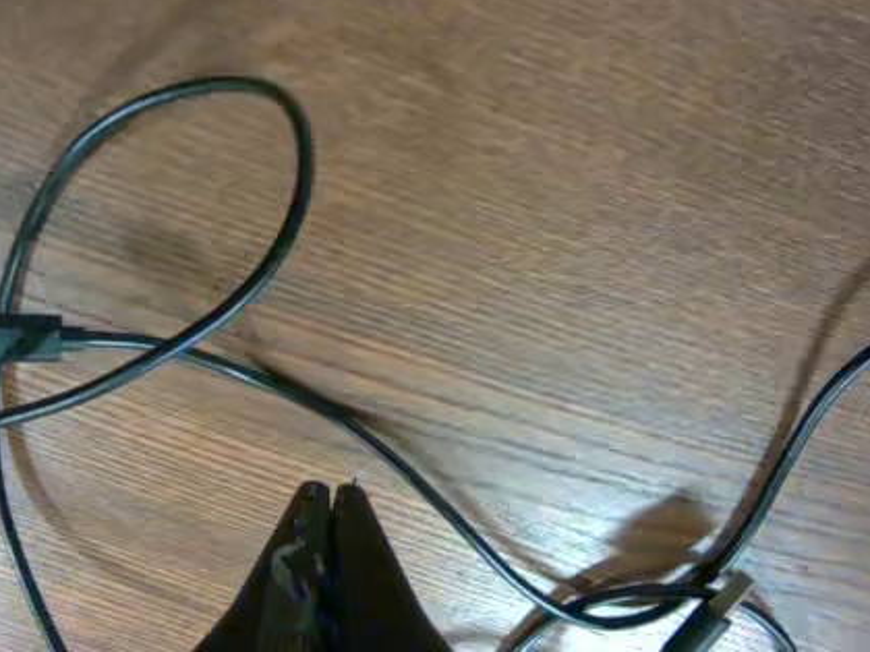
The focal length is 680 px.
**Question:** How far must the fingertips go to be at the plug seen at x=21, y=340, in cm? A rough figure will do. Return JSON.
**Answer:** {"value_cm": 12}

